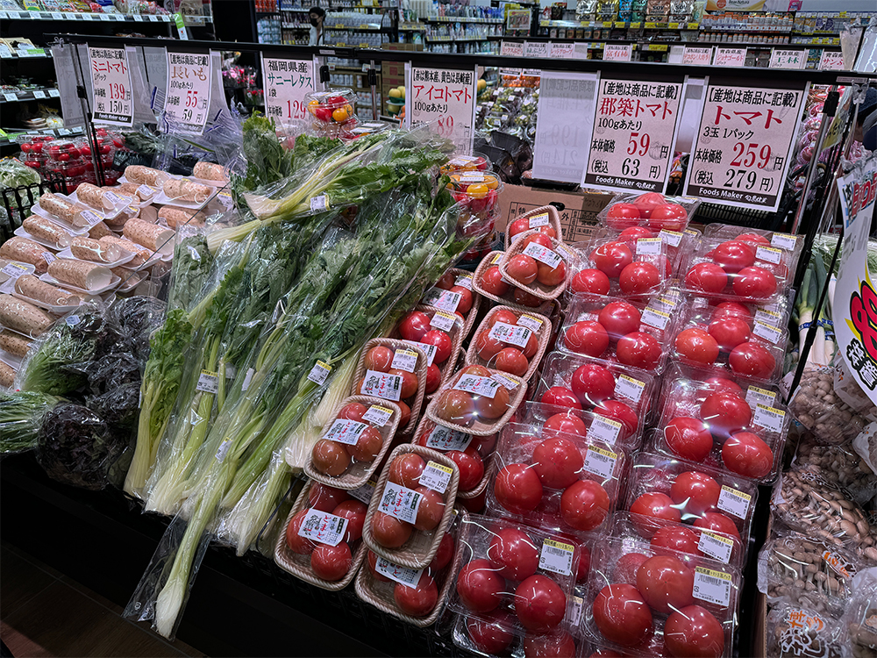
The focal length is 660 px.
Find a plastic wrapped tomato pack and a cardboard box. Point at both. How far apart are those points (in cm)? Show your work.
Plastic wrapped tomato pack: at (555, 475), depth ≈ 81.3 cm
Cardboard box: at (566, 205), depth ≈ 136.0 cm
Offset across the image ≈ 45.3 cm
Depth offset = 136.0 − 81.3 = 54.7 cm
Distance = √(offset across the image² + depth offset²) = √(45.3² + 54.7²) = 71.0 cm
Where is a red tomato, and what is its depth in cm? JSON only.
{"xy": [623, 615], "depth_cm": 72.1}
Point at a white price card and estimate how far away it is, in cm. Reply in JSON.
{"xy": [632, 134], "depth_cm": 113.2}
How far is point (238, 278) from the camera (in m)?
1.111
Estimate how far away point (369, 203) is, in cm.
118.5
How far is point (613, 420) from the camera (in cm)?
88.4
